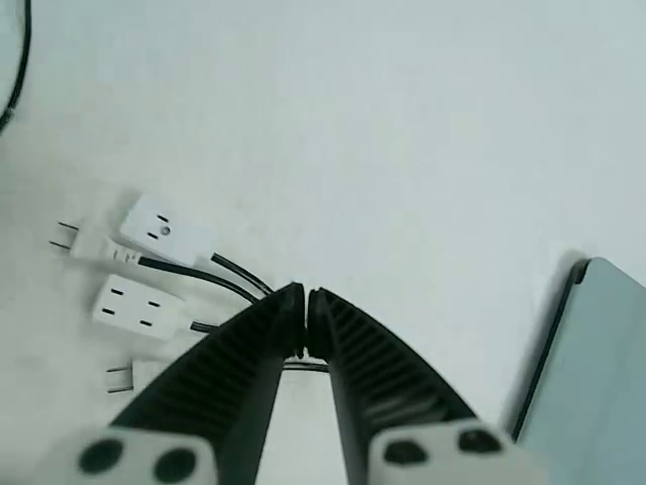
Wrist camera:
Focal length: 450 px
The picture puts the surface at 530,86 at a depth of 38 centimeters.
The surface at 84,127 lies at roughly 29 centimeters from the camera.
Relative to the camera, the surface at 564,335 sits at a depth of 36 centimeters.
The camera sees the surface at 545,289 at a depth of 37 centimeters.
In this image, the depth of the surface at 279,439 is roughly 30 centimeters.
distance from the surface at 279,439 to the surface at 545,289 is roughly 24 centimeters
